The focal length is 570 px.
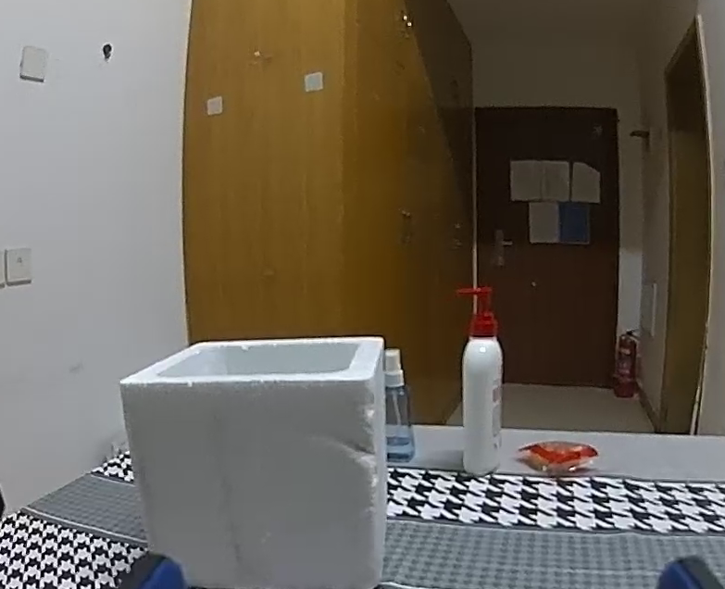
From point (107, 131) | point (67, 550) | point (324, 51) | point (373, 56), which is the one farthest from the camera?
point (373, 56)

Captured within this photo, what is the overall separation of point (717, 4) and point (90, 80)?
2.125 metres

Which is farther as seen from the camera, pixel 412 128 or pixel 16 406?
pixel 412 128

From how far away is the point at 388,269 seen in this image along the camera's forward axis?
2.144 metres

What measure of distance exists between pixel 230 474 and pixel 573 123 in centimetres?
401.1

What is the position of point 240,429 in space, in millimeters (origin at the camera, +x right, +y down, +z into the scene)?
(-81, 86, 361)

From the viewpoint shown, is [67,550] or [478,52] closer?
[67,550]

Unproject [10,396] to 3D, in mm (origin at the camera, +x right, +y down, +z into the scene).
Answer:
(-872, 208, 1189)

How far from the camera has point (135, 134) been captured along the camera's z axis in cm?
163.8

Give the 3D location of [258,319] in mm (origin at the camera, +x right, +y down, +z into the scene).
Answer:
(-336, 77, 1825)

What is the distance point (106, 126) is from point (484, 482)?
4.885 ft

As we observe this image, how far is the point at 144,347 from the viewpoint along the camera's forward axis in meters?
1.695

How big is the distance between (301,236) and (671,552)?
1493 millimetres

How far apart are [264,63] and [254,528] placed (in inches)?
66.56

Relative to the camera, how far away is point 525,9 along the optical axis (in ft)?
10.726

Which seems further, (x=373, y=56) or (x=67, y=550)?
(x=373, y=56)

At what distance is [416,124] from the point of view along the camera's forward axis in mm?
2514

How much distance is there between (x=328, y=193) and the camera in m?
1.712

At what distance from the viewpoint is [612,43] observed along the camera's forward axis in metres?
3.622

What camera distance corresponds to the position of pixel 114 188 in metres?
1.562

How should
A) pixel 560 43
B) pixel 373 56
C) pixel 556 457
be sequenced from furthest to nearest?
pixel 560 43 > pixel 373 56 > pixel 556 457

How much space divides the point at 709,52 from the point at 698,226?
3.319ft

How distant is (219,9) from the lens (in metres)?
1.801
